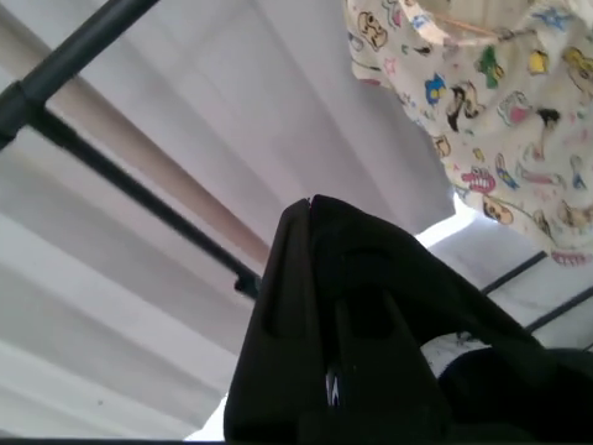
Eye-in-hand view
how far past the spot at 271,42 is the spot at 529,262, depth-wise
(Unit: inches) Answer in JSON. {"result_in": 9.6}
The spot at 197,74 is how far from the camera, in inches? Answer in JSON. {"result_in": 34.3}
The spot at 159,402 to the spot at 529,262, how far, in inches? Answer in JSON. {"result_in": 50.7}
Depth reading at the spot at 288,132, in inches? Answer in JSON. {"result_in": 42.7}
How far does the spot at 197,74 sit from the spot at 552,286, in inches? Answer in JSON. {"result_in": 40.6}
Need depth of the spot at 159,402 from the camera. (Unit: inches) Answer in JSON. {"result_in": 56.2}
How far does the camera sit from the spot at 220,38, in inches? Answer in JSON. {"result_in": 32.8}
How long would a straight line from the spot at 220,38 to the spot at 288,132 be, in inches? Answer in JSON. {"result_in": 12.6}
